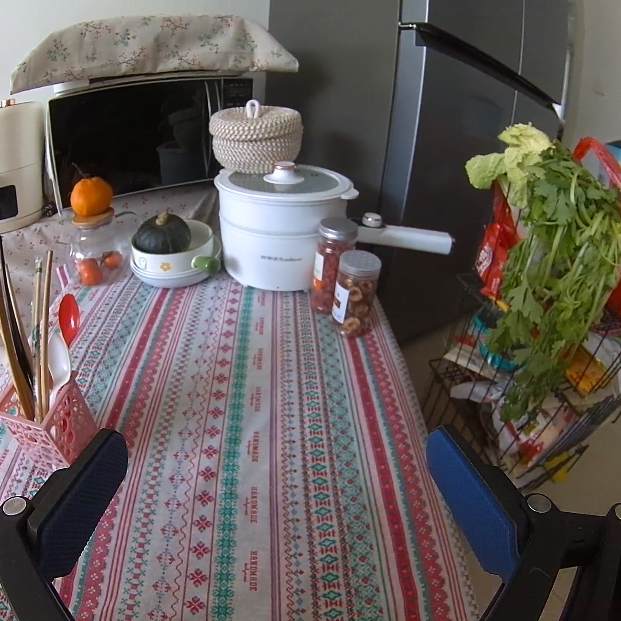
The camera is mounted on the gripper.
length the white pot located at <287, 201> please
216 mm
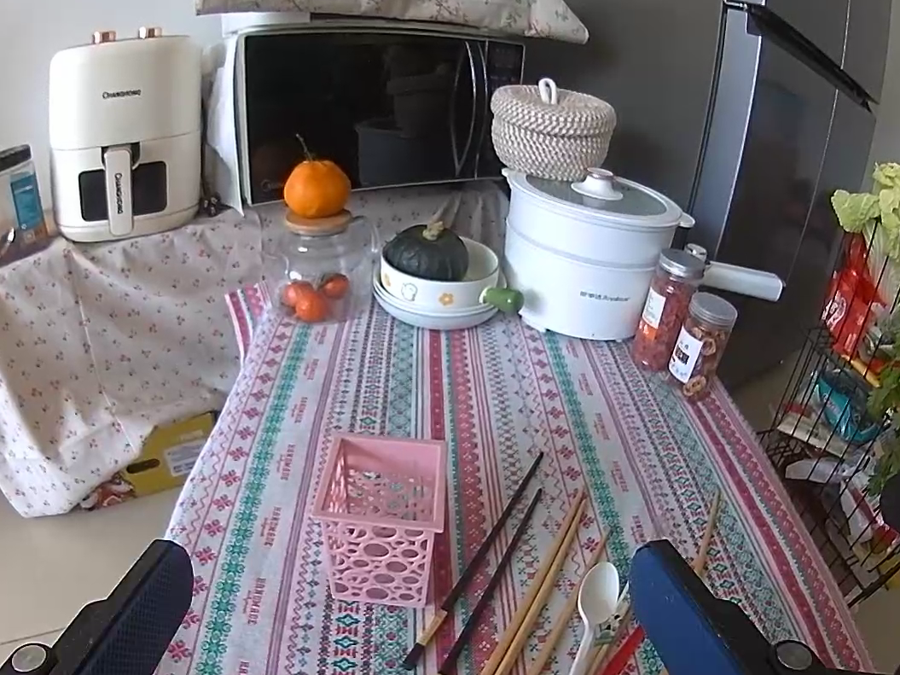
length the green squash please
105 mm
